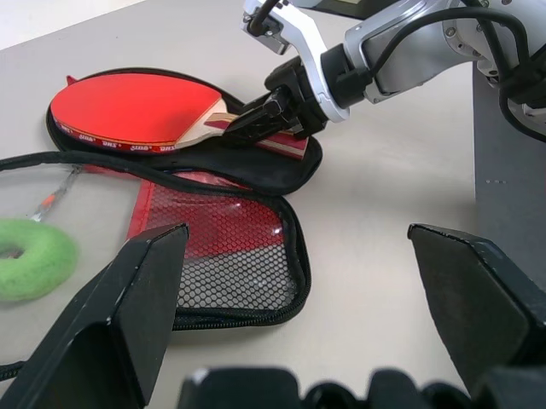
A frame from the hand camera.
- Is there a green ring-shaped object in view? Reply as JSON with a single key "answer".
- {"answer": "yes"}
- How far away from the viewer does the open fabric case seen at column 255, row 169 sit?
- 31.1 cm
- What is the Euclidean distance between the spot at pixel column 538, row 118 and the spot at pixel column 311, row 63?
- 17.0 cm
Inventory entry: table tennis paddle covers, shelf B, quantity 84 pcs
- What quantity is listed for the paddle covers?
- 84 pcs
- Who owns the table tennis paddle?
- I can't tell who owns it from the photo.
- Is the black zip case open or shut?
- Open
